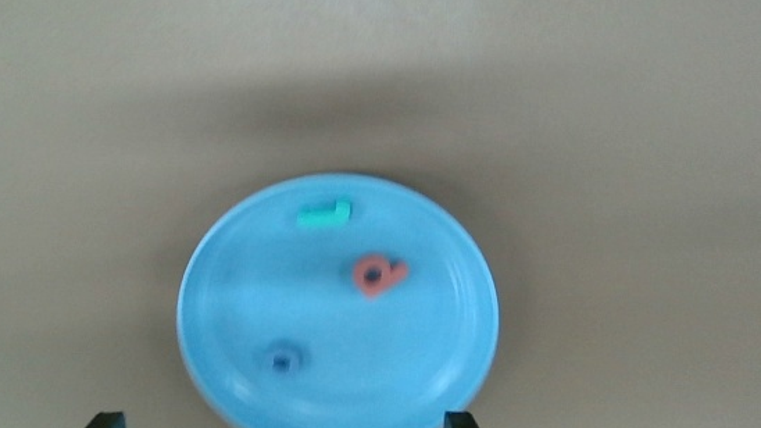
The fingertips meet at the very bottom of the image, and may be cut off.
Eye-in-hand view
### how far is the blue plate near <428, 346> off the gripper centerline, left or right? Report lengths in m. Leave out the unit. Positive means right.
+0.081

### how far forward must the claw go to be level with the blue plate near <428, 346>
Report lengths in m. Leave out the unit.
0.189

